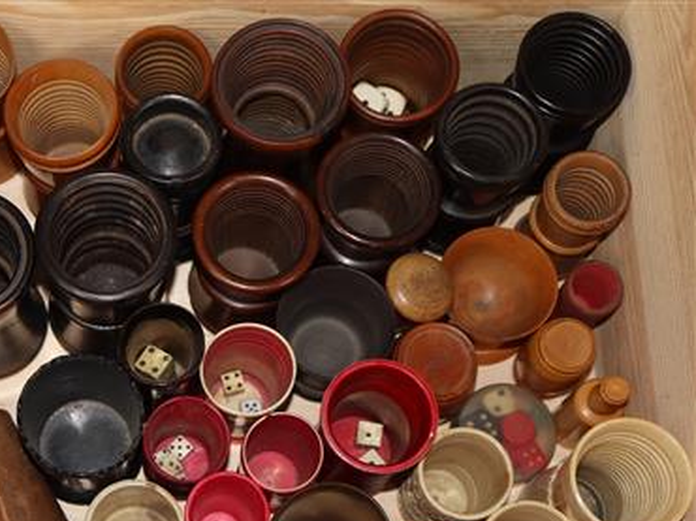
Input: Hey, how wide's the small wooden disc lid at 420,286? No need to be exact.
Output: I'd estimate 4 centimetres.
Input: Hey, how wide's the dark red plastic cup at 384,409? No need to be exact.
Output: I'd estimate 6 centimetres.
